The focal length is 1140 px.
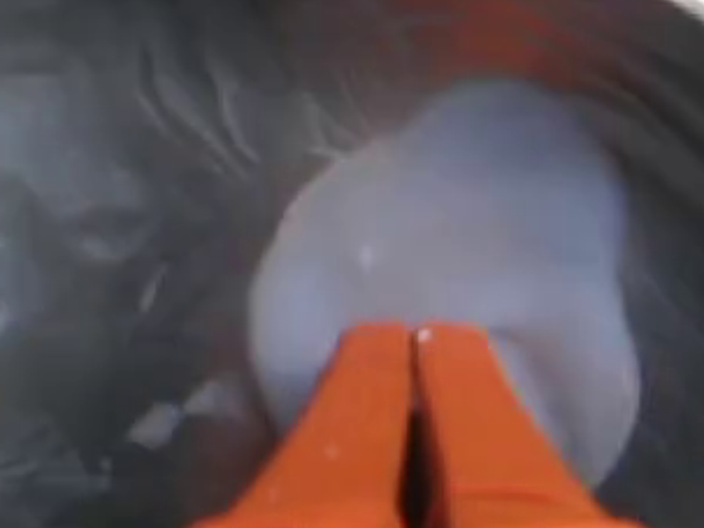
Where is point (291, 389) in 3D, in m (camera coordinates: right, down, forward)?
(-0.007, 0.014, 0.130)

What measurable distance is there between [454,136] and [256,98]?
0.89 inches

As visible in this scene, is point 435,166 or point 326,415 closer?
point 326,415

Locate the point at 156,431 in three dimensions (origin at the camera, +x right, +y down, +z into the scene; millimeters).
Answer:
(-21, 18, 129)

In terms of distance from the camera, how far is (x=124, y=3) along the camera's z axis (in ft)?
0.401

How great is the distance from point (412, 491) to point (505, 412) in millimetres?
13

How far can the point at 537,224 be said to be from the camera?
0.432 feet

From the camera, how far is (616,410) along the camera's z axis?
0.135 metres

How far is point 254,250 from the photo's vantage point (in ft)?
0.420

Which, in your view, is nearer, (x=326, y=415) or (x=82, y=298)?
(x=326, y=415)

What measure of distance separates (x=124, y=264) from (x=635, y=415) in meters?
0.061

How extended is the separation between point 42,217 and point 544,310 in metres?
0.057

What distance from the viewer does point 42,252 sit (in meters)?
0.126

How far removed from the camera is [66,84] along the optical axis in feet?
0.407

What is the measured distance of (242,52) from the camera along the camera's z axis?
0.410 feet

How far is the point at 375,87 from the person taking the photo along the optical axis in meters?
0.127

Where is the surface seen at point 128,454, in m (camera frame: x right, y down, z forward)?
(-0.024, 0.020, 0.129)

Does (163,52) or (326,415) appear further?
(163,52)

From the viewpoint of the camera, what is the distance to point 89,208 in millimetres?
126

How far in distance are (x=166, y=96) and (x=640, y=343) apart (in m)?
0.061

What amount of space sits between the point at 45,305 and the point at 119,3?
33mm
